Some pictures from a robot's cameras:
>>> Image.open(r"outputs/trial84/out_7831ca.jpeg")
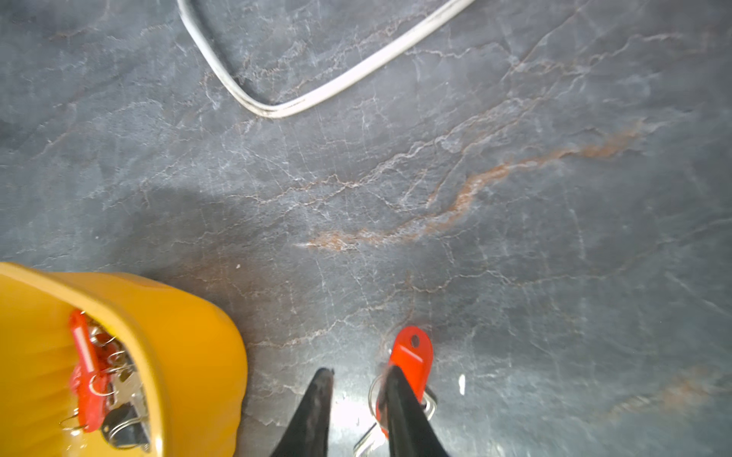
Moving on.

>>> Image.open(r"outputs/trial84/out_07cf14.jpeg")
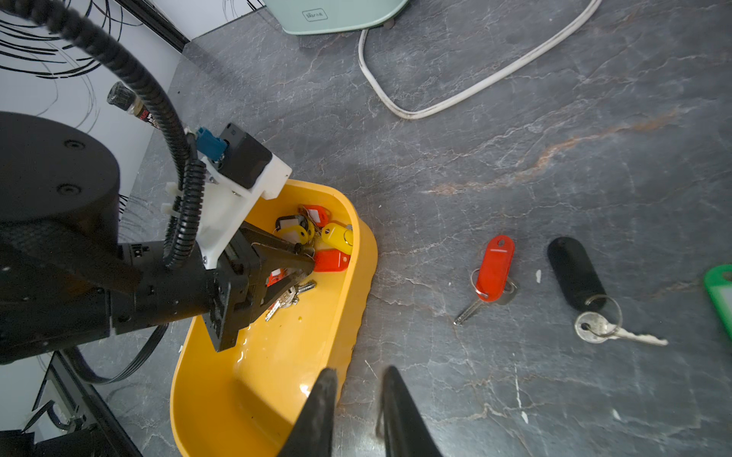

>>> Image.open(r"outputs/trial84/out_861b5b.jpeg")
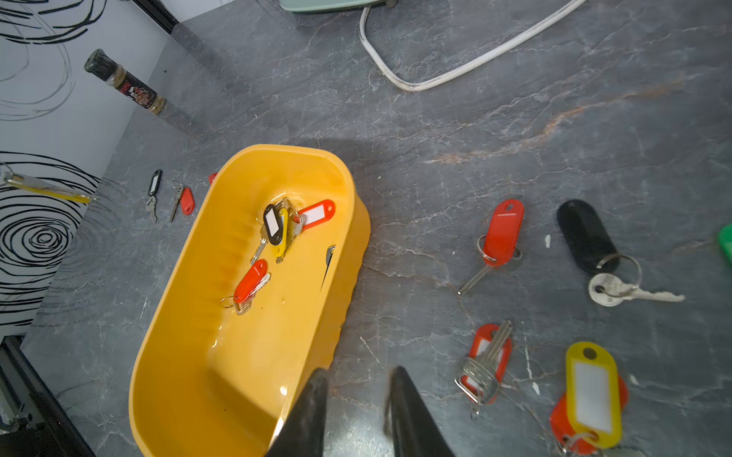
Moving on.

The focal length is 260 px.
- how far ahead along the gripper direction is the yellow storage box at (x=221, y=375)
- 10.5 centimetres
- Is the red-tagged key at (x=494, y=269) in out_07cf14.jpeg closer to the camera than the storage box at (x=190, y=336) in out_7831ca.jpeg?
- No
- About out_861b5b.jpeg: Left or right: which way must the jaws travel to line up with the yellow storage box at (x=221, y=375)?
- Left
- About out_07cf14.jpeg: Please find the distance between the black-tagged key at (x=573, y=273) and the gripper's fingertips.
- 16.7 centimetres
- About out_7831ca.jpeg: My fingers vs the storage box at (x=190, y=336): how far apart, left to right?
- Left 8.2 centimetres
